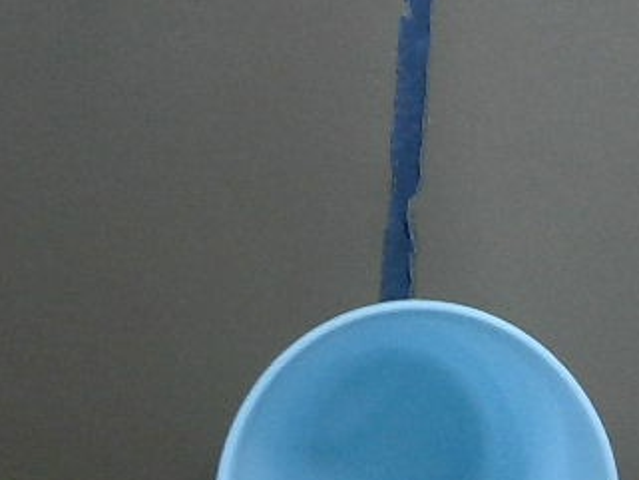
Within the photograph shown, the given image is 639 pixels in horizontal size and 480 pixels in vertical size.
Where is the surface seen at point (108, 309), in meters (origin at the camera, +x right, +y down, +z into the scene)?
(-0.059, 0.019, 0.267)

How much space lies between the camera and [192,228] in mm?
267

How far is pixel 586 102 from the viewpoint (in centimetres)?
26.6

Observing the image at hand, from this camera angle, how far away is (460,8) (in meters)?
0.269

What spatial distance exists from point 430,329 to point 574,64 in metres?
0.109

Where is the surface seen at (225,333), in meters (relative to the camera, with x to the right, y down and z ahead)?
(-0.026, 0.026, 0.265)

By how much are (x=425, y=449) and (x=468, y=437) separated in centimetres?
1.3

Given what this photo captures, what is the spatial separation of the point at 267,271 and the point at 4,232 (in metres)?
0.076

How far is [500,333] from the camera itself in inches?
7.28

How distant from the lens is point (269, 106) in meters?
0.269

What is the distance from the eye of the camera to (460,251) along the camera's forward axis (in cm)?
26.4

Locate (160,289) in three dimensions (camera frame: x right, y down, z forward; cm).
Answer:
(-4.5, 1.4, 26.7)

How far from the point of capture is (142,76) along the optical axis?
271 mm

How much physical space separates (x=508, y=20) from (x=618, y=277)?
82 mm

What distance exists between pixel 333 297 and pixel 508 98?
7.8cm

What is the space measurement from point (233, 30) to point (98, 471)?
0.130 m

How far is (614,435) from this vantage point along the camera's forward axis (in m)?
0.259

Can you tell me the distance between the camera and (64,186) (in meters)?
0.270
